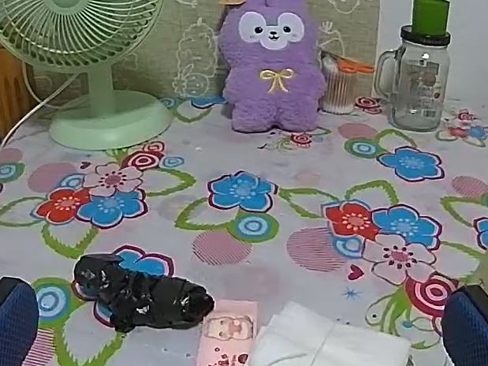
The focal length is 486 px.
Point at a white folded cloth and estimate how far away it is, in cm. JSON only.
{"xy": [331, 361], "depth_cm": 25.4}
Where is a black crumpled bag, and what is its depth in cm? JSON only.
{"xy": [144, 293], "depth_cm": 33.9}
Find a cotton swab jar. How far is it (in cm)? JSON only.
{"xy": [340, 83], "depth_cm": 69.4}
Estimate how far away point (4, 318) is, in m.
0.09
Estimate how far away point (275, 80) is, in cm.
63.4
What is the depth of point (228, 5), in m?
0.68
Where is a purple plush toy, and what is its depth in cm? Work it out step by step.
Position in the image: (274, 64)
Edges: (226, 64), (319, 54)
Size in pixels = sqrt((319 - 226)**2 + (64 - 54)**2) = 94 px
Real size ~ 13.1 cm
Distance = focal length * real size / size in pixels = 486 * 13.1 / 94 = 67.7 cm
